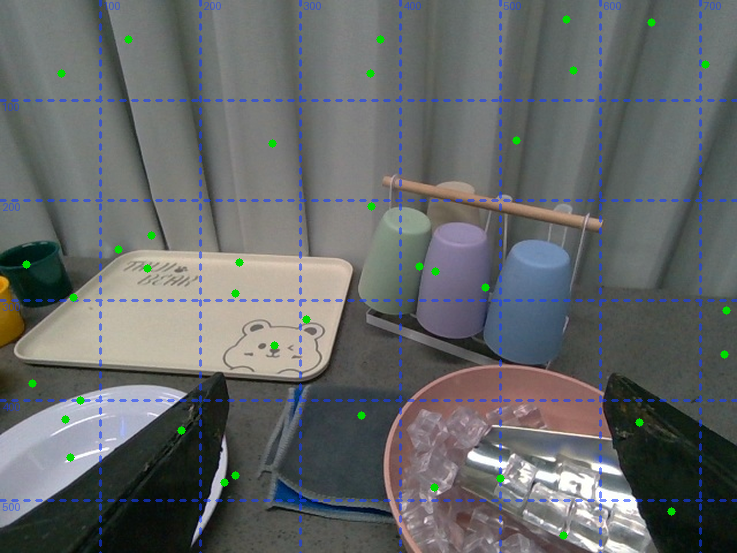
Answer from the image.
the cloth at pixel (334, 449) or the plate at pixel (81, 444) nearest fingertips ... The cloth
